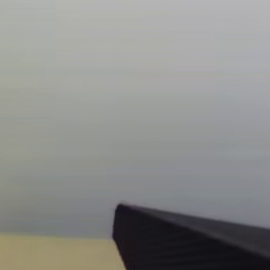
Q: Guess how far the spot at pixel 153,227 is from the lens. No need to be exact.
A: About 96 millimetres.
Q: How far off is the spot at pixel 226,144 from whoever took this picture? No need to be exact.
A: About 640 millimetres.
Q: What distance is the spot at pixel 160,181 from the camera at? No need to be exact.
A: About 634 millimetres.
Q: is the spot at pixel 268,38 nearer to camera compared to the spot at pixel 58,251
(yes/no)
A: No.
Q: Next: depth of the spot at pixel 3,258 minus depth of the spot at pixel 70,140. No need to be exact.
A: About -126 millimetres.
